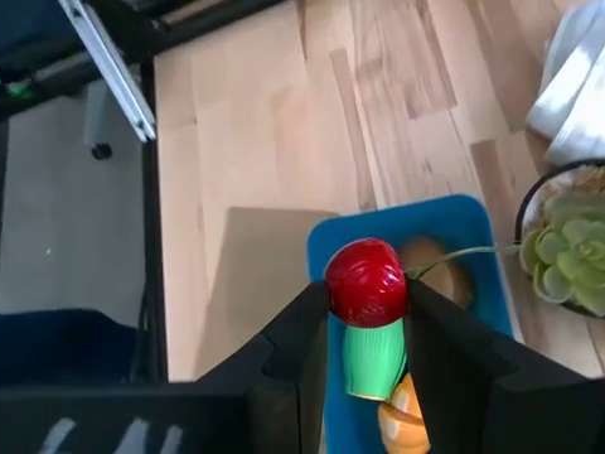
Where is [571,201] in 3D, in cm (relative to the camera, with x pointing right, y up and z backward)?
(16.2, 1.6, -23.3)

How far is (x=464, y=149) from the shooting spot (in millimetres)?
338

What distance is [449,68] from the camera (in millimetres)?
359

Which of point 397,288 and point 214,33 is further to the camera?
point 214,33

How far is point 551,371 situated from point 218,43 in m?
0.49

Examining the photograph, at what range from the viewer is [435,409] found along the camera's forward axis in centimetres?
7.9

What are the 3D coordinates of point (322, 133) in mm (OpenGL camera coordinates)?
(20, 90, -393)

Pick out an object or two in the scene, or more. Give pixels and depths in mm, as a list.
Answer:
- tupperware [477, 218]: 267 mm
- green pepper [371, 356]: 284 mm

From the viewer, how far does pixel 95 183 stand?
5.468ft

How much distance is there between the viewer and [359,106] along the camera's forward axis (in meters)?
0.38

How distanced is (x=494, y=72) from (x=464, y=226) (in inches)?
6.11

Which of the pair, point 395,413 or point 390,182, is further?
point 390,182

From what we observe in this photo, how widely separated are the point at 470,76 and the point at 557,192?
0.15 m

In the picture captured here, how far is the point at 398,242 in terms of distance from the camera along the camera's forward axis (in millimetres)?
306

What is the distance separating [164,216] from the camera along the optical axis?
1.448 ft

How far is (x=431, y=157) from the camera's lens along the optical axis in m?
0.35

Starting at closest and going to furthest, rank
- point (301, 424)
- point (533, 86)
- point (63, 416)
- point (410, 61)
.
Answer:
point (63, 416)
point (301, 424)
point (533, 86)
point (410, 61)

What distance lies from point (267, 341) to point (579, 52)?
345 millimetres
